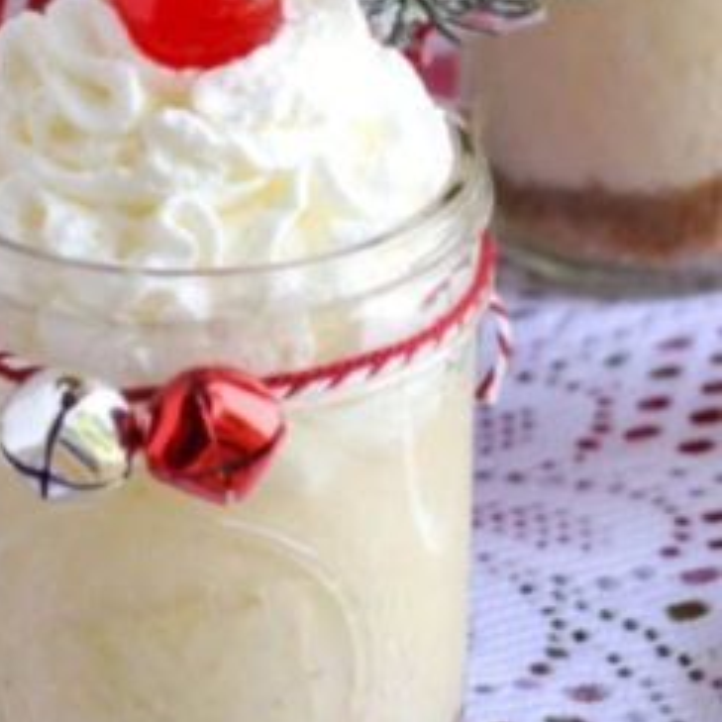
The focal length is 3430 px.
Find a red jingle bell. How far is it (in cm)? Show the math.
Location: (212, 432)
Edge pixels: (150, 467), (277, 399)
Apparent size = sqrt((277 - 150)^2 + (467 - 399)^2) = 144 px
Actual size ≈ 1.7 cm
Distance = focal length * actual size / apparent size = 3430 * 1.7 / 144 = 40.5 cm
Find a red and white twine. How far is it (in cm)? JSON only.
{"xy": [274, 381], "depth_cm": 42.1}
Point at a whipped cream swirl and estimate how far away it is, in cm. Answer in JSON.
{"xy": [191, 135], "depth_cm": 42.7}
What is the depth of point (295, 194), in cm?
42.7
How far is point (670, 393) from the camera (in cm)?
60.1
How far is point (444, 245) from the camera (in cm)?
43.6
